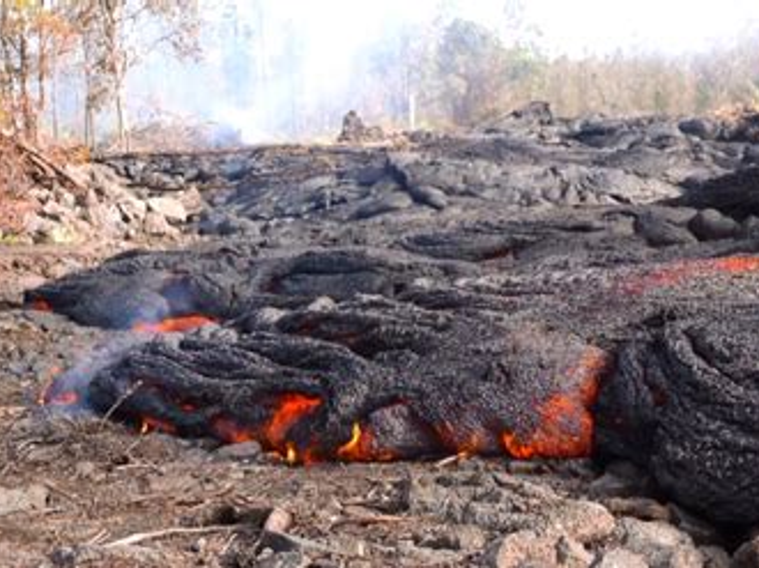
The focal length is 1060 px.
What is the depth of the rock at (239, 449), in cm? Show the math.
Endpoints: (217, 454), (261, 448)
Physical size ≈ 21.4 cm
Apparent size = √((261 - 217)² + (454 - 448)²) = 44 px
Depth = focal length × physical size / apparent size = 1060 × 21.4 / 44 = 515.5 cm
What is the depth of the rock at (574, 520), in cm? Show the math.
Endpoints: (546, 512), (615, 528)
Physical size ≈ 23.3 cm
Apparent size = √((615 - 546)² + (528 - 512)²) = 71 px
Depth = focal length × physical size / apparent size = 1060 × 23.3 / 71 = 347.9 cm
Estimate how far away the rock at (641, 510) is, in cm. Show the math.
Endpoints: (602, 502), (671, 512)
Physical size ≈ 24.6 cm
Apparent size = √((671 - 602)² + (512 - 502)²) = 70 px
Depth = focal length × physical size / apparent size = 1060 × 24.6 / 70 = 372.5 cm
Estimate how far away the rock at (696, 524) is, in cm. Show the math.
Endpoints: (667, 507), (721, 541)
Physical size ≈ 21.9 cm
Apparent size = √((721 - 667)² + (541 - 507)²) = 64 px
Depth = focal length × physical size / apparent size = 1060 × 21.9 / 64 = 362.7 cm
